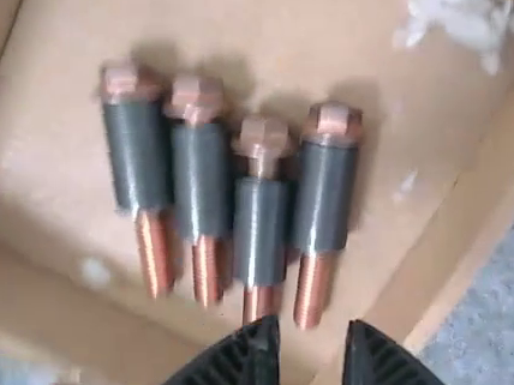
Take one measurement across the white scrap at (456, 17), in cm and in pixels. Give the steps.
Actual size ≈ 3.2 cm
Edges: (408, 2), (513, 35)
Size in pixels = √((513 − 408)² + (35 − 2)²) = 110 px
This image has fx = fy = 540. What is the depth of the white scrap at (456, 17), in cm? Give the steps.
Distance = focal length × actual size ÷ size in pixels = 540 × 3.2 ÷ 110 = 15.7 cm
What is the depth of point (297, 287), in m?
0.187
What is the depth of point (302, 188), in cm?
16.4
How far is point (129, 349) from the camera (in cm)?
17.5
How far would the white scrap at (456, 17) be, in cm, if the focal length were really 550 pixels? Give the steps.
Distance = focal length × actual size ÷ size in pixels = 550 × 3.2 ÷ 110 = 16.0 cm
